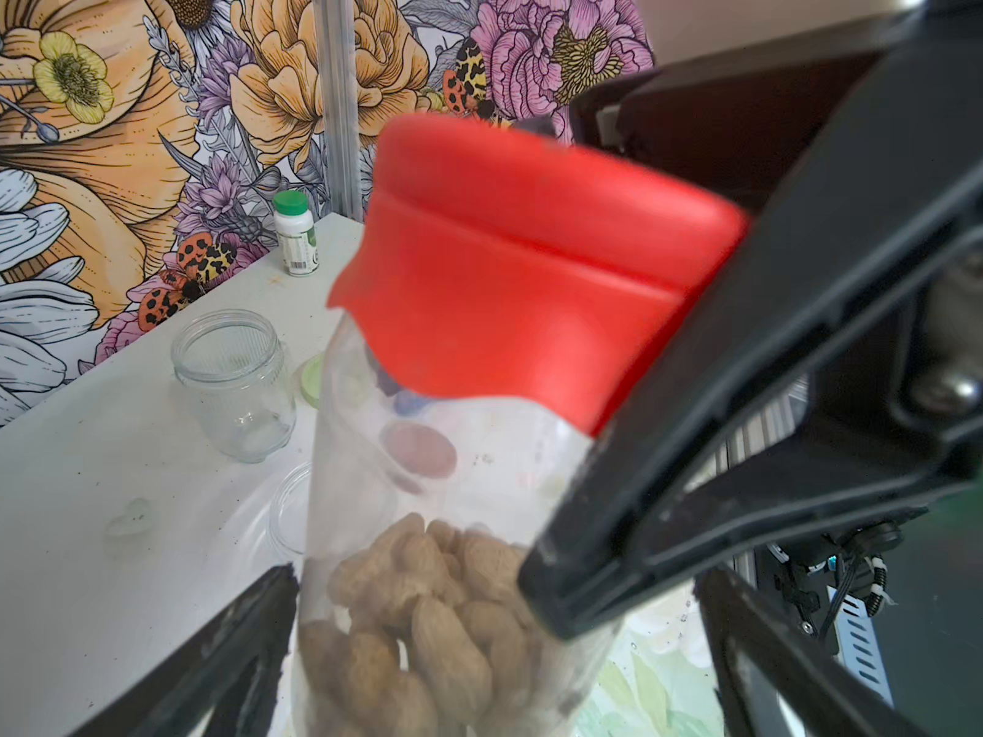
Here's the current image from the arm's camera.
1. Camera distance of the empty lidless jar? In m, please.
About 0.332 m from the camera.
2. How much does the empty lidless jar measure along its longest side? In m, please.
Maybe 0.143 m.
